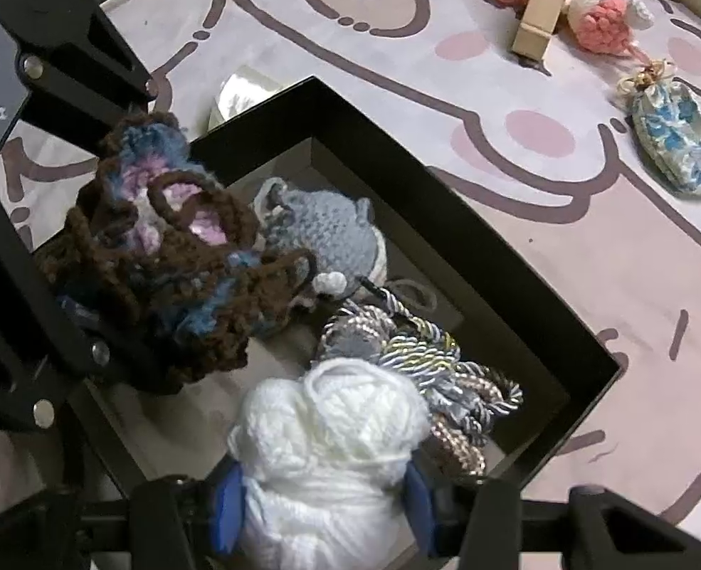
Hey, which is nearer the camera, the white yarn ball at (324, 458) or the surface at (625, 412)? Reply in plain English. The white yarn ball at (324, 458).
Hey, which is nearer the camera, the surface at (475, 262) or the surface at (370, 369)? Reply in plain English. The surface at (370, 369).
Hey, which is nearer the camera, the surface at (641, 124) or the surface at (72, 315)? Reply in plain English. The surface at (72, 315).
Hey, which is nearer the camera, the surface at (411, 303) or the surface at (470, 161)? Reply in plain English. The surface at (411, 303).
need distance the surface at (72, 315) to the white yarn ball at (324, 458)
(in centimeters) No need to be exact. Reply in plain English. Roughly 8 centimeters in a straight line.
How far apart, point to point, are the surface at (411, 303) and the surface at (641, 124)? (in centimeters) No need to be exact. Reply in plain English. Looks like 22 centimeters.
If you measured straight from the surface at (475, 262) to the surface at (370, 369) with a ruler, what would you get? (in centimeters) No need to be exact. Reply in plain English. About 12 centimeters.
